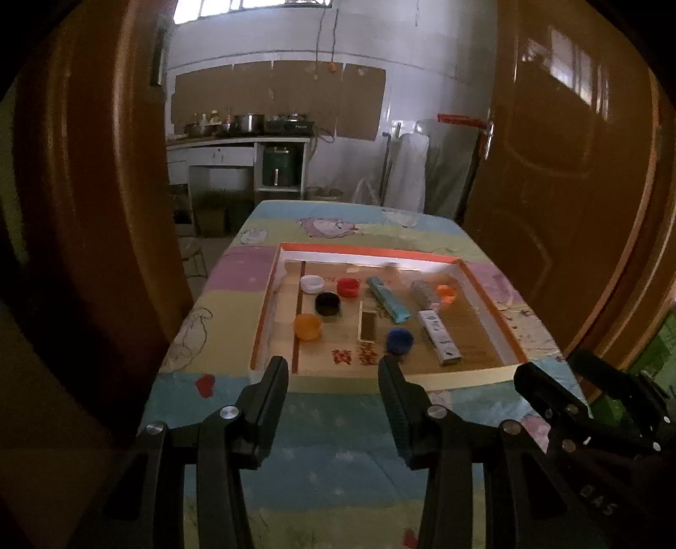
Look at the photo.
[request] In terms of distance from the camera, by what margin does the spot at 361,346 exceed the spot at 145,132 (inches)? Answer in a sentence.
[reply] The distance from the camera to the spot at 361,346 minus the distance to the spot at 145,132 comes out to 5.0 inches.
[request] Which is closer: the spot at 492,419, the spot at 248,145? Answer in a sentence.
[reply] In this photo, of the spot at 492,419 and the spot at 248,145, the one closer to the camera is the spot at 492,419.
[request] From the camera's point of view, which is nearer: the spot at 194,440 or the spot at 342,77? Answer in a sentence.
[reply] Between the spot at 194,440 and the spot at 342,77, the one closer to the camera is the spot at 194,440.
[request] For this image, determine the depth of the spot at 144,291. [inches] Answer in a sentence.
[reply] The camera is separated from the spot at 144,291 by 8.1 inches.
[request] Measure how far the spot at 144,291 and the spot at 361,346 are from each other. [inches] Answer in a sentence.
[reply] Taking depth into account, the spot at 144,291 and the spot at 361,346 are 9.2 inches apart.
